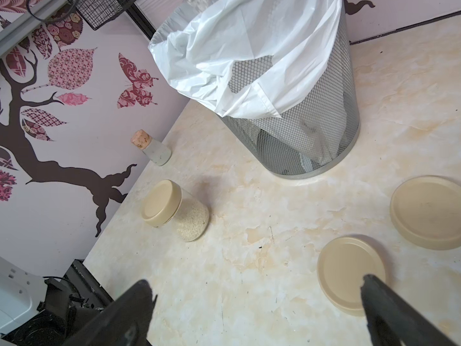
Q: What is the depth value of the sealed jar in inches? Round it. Digits only.
A: 15
Q: How much lateral travel brings the tool tip in line with the sealed jar in inches? Round it. Digits only. Positive means right.
A: -6
